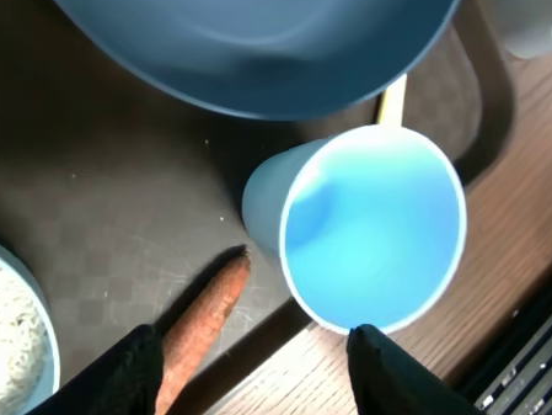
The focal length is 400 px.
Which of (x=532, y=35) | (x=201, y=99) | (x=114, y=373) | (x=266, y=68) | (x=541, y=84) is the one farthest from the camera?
(x=541, y=84)

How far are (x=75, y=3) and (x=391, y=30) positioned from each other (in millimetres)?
142

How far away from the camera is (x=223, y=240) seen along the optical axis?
0.692 ft

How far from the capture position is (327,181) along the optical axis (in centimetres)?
21.3

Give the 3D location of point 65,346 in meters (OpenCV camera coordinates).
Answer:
(-0.103, 0.068, 0.189)

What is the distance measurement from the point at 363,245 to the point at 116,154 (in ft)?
0.413

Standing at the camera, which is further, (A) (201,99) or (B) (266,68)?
(B) (266,68)

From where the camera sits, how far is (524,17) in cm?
23.7

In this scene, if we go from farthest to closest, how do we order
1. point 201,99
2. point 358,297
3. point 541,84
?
point 541,84, point 358,297, point 201,99

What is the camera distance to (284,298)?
0.228 m

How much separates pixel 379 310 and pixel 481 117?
0.547 feet

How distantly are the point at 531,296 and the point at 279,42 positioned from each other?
25.8 cm

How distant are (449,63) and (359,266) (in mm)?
145

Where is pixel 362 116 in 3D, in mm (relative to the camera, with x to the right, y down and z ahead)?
(49, -52, 231)

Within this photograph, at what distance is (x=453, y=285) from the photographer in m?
0.274

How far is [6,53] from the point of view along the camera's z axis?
165 millimetres

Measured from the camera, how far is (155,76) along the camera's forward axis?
0.145 meters

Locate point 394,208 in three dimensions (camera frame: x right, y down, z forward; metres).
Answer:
(0.052, 0.001, 0.182)

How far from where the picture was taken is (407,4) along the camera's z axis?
0.647ft

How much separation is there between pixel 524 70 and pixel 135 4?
0.805 feet

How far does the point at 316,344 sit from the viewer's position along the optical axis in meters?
0.239

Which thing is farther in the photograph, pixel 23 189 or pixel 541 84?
pixel 541 84

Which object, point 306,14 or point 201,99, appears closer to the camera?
point 201,99
